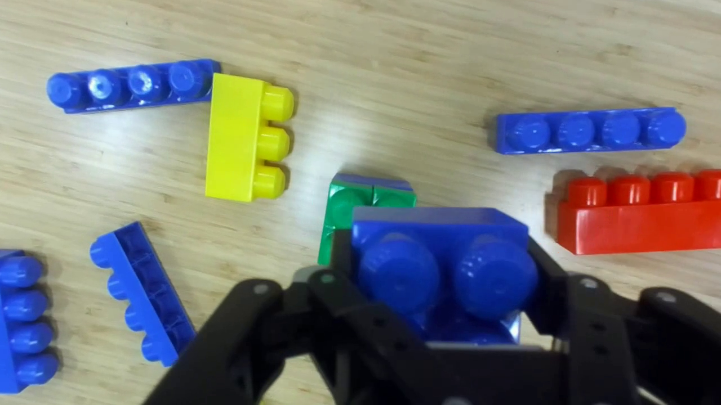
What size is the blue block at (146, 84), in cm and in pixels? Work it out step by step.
Real size ≈ 12.6 cm
Opposite edges: (47, 94), (212, 79)
Apparent size = √((212 − 47)² + (94 − 79)²) = 166 px
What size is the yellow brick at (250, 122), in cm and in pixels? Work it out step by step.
Real size ≈ 9.6 cm
Opposite edges: (241, 201), (255, 79)
Apparent size = √((255 − 241)² + (201 − 79)²) = 123 px
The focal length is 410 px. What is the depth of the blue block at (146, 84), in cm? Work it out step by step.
Distance = focal length × real size ÷ apparent size = 410 × 12.6 ÷ 166 = 31.1 cm
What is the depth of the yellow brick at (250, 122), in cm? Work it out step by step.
Distance = focal length × real size ÷ apparent size = 410 × 9.6 ÷ 123 = 32.0 cm
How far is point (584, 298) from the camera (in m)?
0.114
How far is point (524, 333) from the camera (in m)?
0.383
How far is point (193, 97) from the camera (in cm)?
32.3
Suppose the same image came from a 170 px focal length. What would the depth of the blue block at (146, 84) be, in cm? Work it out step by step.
Distance = focal length × real size ÷ apparent size = 170 × 12.6 ÷ 166 = 12.9 cm
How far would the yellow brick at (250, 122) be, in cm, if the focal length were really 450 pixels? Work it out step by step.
Distance = focal length × real size ÷ apparent size = 450 × 9.6 ÷ 123 = 35.1 cm
